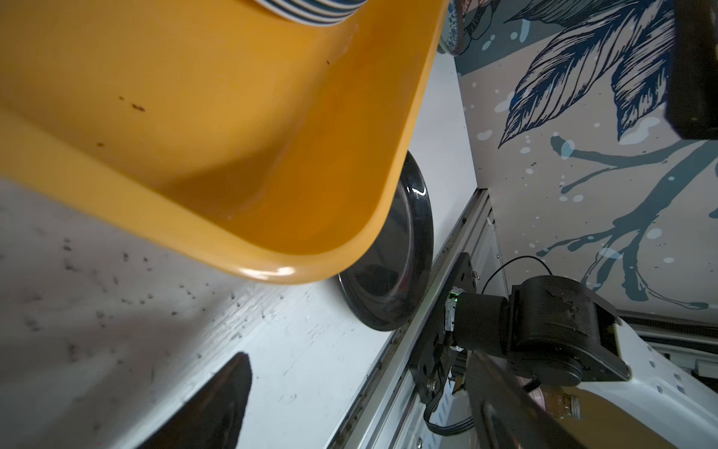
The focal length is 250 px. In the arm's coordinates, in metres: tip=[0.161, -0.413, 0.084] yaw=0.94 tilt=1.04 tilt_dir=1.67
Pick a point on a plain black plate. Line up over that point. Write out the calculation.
Plain black plate: at (385, 281)
Where the gripper would land: (263, 332)
Offset right in the image ≈ 0.109 m
Offset up in the image ≈ 0.019 m
Image right, in the arm's axes = (cos(yaw), sin(yaw)) = (cos(0.94), sin(0.94)) = (0.590, 0.808)
Image up, in the arm's axes = (-sin(yaw), cos(yaw)) = (-0.808, 0.590)
Move = offset right × image right + offset up × image up = 0.109 × (0.590, 0.808) + 0.019 × (-0.808, 0.590) = (0.049, 0.099) m
Goal = tip + move = (0.161, -0.413) + (0.049, 0.099) = (0.210, -0.314) m
Length of the move = √(0.049² + 0.099²) = 0.110 m
Lined up before the move (within 0.02 m)? 0.110 ≥ 0.02, so no
